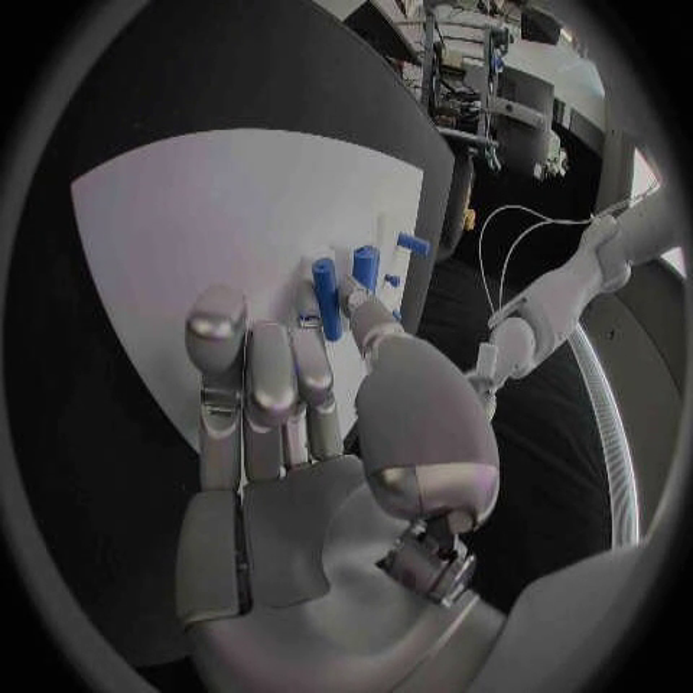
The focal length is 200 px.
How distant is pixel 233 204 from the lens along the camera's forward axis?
0.256 feet

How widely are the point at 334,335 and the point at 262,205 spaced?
0.311 ft

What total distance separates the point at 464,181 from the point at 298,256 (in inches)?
59.59

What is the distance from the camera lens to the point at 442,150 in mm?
310

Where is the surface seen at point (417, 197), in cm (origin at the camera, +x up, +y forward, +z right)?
(18.5, 25.5, 12.0)

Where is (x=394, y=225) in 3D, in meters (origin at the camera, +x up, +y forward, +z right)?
(0.119, 0.218, 0.067)

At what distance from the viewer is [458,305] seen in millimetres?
1692

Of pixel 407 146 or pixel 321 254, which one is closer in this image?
pixel 321 254

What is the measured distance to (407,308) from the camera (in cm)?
46.6

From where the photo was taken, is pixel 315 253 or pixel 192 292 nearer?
pixel 192 292

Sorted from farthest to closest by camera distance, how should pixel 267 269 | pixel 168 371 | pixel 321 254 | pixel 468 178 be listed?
pixel 468 178 → pixel 321 254 → pixel 267 269 → pixel 168 371

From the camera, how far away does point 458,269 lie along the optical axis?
7.461ft

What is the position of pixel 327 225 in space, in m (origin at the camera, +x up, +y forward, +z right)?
(0.071, 0.134, -0.010)

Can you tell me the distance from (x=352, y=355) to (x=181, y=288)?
0.631ft

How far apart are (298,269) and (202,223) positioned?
6.7 centimetres

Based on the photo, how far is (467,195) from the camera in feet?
3.535

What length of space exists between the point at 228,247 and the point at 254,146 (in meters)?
0.045

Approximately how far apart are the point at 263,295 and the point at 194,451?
3.98 inches

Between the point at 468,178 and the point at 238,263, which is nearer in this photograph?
the point at 238,263

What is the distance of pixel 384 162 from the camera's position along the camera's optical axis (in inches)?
6.31

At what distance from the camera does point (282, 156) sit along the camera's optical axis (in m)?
0.087

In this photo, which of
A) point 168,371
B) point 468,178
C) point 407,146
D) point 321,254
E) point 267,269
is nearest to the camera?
point 168,371

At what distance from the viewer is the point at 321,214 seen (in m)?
0.126
